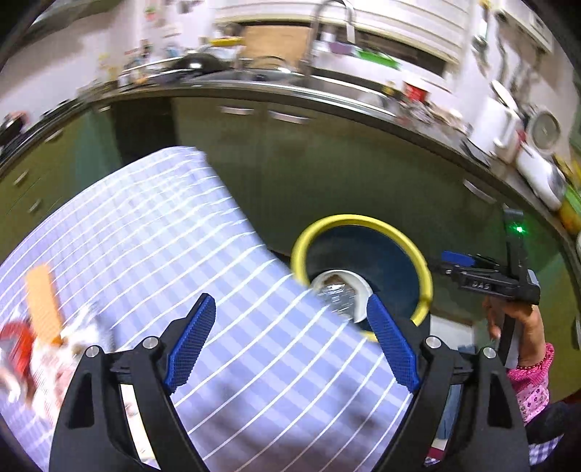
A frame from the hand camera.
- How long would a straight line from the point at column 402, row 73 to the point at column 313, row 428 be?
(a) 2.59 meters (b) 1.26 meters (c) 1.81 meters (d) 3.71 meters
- (b) 1.26 meters
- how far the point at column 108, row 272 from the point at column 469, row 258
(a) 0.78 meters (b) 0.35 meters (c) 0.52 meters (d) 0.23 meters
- (c) 0.52 meters
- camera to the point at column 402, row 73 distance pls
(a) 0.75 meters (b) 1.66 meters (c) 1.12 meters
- (a) 0.75 meters
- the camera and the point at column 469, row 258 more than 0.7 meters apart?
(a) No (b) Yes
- (a) No
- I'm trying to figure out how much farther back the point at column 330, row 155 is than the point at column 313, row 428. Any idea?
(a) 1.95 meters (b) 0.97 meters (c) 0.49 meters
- (c) 0.49 meters
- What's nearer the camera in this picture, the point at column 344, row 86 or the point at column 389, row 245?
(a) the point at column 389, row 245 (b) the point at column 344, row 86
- (a) the point at column 389, row 245
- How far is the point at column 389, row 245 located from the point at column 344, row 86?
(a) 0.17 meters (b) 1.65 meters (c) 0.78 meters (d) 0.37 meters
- (c) 0.78 meters
